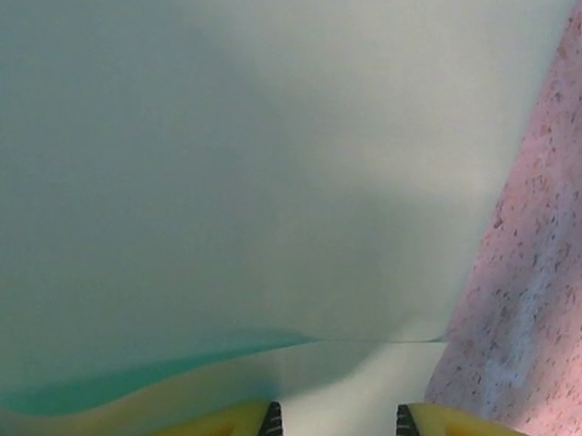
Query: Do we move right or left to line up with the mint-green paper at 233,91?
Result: Left
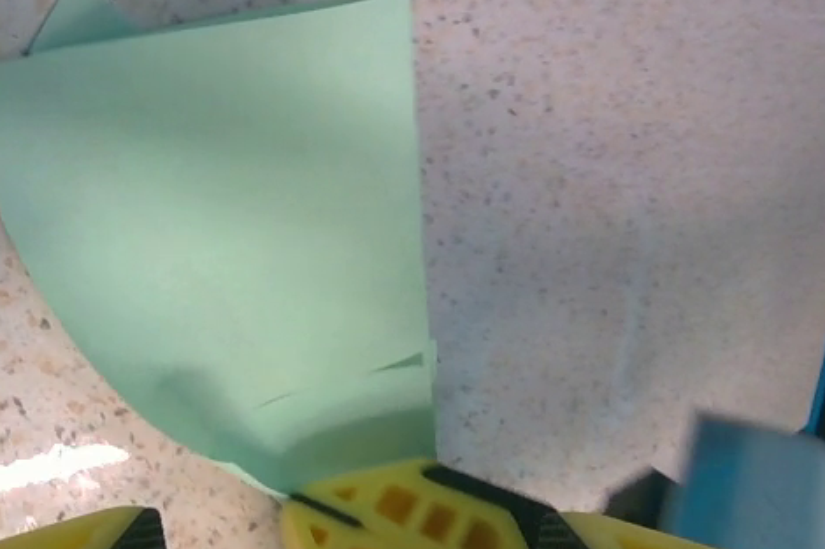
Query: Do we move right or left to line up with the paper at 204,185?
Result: Left
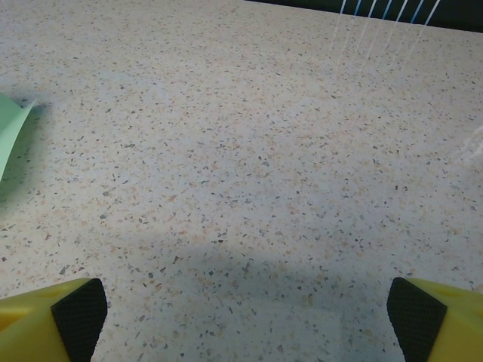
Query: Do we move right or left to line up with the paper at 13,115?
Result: Left
